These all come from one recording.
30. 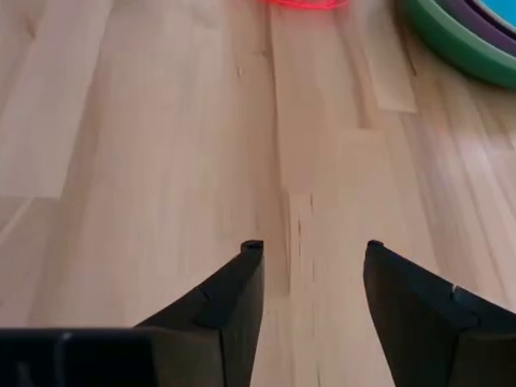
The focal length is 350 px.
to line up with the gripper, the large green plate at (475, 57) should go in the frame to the left.
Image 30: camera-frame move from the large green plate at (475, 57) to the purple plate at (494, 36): 2 cm right, 2 cm up and 0 cm back
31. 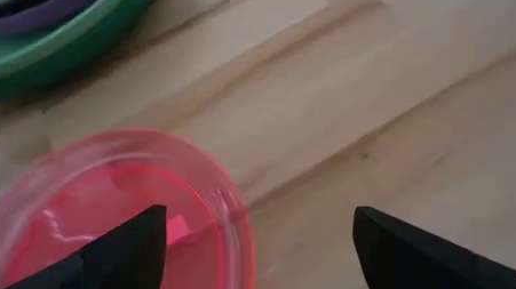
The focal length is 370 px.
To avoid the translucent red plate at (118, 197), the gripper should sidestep right.
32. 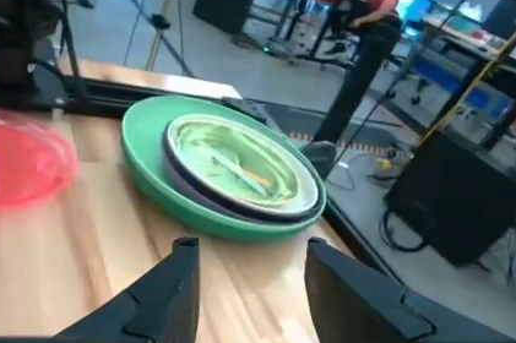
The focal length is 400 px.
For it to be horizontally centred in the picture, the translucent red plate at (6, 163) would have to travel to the right.
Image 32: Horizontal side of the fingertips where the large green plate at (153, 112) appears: left
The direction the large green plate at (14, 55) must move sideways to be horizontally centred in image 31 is right.
